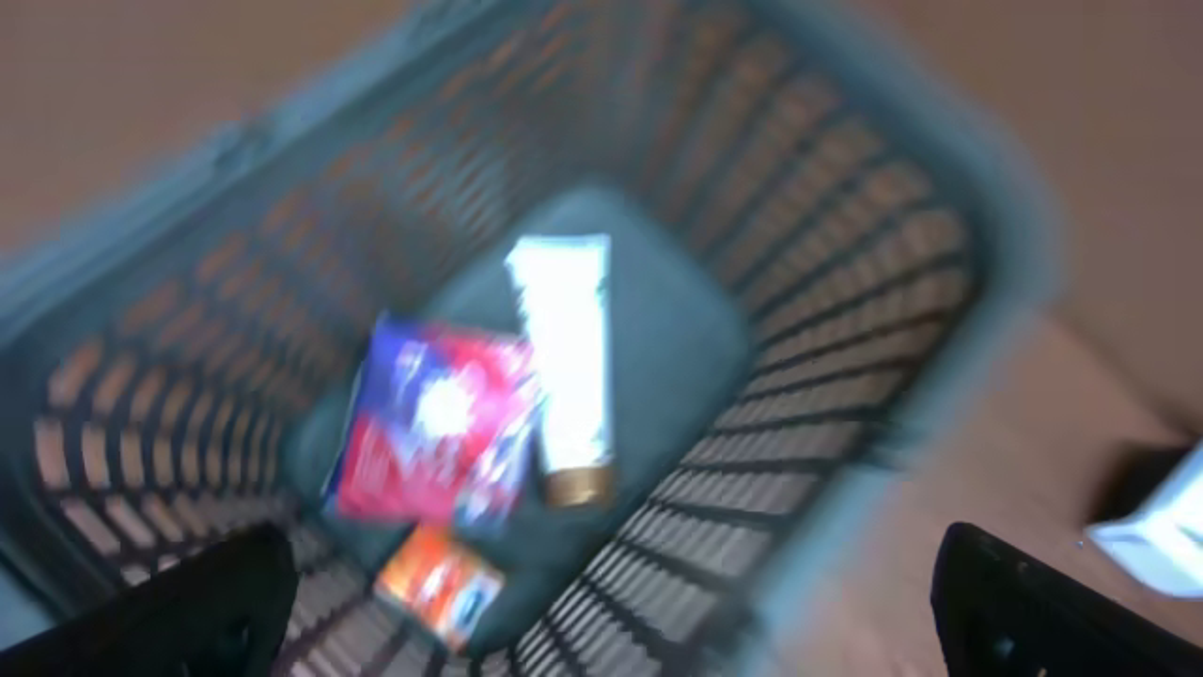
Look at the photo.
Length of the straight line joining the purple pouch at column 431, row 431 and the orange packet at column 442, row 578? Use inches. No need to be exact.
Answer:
They're about 4in apart.
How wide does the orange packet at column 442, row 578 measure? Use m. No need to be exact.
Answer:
0.07m, roughly.
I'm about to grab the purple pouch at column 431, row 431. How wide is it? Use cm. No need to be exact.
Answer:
Close to 12cm.
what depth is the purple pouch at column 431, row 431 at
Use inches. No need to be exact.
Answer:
That's 16in.
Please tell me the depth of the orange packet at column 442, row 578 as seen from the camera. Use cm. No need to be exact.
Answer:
Depth: 42cm.
